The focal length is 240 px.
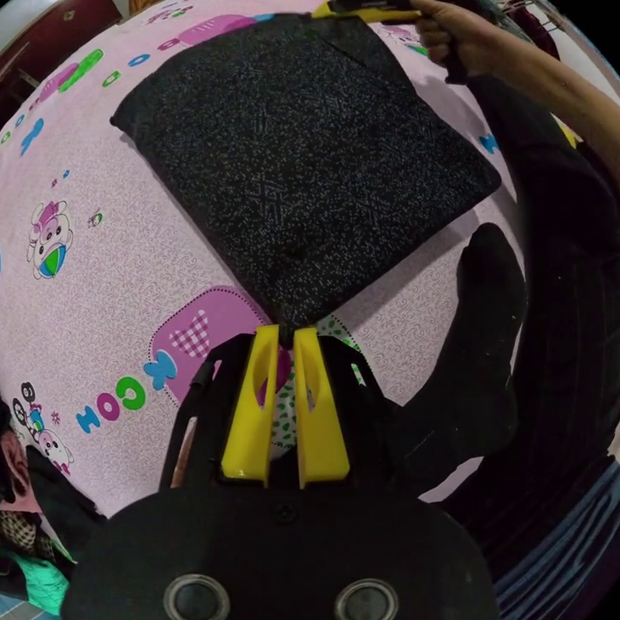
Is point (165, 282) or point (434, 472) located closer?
point (434, 472)

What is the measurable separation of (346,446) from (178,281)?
23.4 centimetres

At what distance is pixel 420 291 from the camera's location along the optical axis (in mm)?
250

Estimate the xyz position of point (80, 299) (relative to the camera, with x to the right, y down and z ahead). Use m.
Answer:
(-0.293, -0.021, 0.215)

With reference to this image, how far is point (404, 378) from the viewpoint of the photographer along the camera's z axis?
0.25 metres

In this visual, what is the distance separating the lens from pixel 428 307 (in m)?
0.25

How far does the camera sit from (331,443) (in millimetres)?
67

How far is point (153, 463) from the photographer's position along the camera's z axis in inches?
8.74

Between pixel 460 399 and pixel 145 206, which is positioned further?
pixel 145 206

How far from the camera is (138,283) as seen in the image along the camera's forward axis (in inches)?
8.79

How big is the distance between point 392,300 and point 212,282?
0.619ft

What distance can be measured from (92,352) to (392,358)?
36.4 cm

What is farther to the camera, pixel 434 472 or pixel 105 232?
pixel 105 232

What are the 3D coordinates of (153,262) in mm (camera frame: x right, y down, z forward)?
(-171, -57, 225)

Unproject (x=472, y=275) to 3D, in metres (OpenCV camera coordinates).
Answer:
(0.175, -0.040, 0.224)

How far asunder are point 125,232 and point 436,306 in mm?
370

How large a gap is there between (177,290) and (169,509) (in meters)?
0.23

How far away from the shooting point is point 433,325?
25.2 cm

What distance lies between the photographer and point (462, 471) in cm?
24.9

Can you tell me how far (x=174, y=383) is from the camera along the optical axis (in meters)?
0.23

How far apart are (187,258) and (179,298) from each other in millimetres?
44
